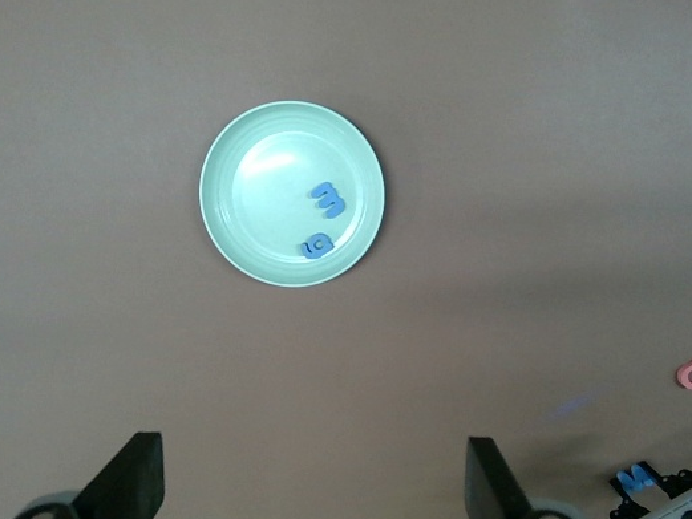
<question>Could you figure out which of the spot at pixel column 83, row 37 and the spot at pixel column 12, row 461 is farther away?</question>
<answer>The spot at pixel column 12, row 461.</answer>
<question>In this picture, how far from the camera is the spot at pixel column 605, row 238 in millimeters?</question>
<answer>580mm.</answer>
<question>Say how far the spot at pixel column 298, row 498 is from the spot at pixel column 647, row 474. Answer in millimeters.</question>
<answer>433mm.</answer>
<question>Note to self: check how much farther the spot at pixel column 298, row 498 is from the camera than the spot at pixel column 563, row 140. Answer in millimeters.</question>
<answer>89mm.</answer>
